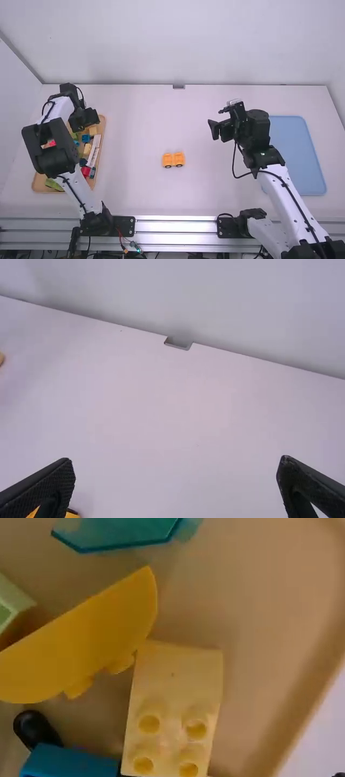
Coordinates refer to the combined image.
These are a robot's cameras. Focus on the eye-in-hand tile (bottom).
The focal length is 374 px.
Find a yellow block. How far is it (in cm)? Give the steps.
Position in the image: (174, 709)
Edge pixels: (129, 706), (217, 718)
Apparent span = √((217 − 129)² + (718 − 706)²) = 89 px
True span ≈ 3.2 cm
Distance from the camera = focal length × true span ÷ apparent span = 374 × 3.2 ÷ 89 = 13.4 cm
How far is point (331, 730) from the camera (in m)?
0.16
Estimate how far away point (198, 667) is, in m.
0.14
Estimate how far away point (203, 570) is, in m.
0.14
